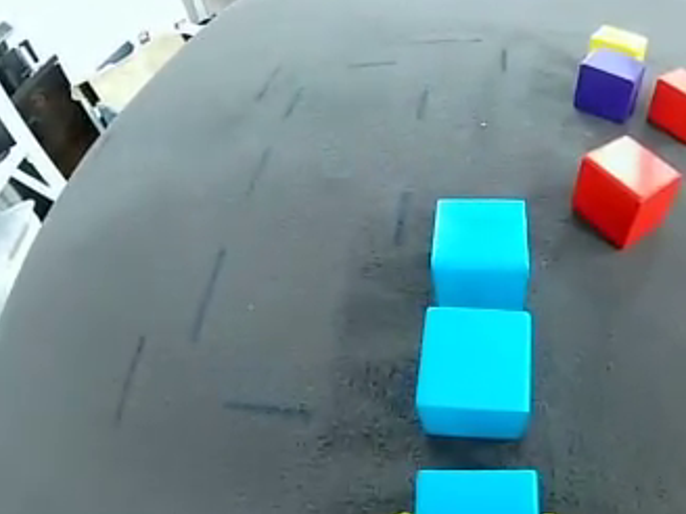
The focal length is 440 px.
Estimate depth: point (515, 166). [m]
Approximately 0.193 m.
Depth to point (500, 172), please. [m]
0.193 m, roughly.
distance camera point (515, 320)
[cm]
About 11.4 cm.
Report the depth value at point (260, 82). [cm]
About 31.4 cm from the camera.
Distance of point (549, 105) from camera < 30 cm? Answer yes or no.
Yes.
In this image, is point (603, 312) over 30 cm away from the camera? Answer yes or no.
No.
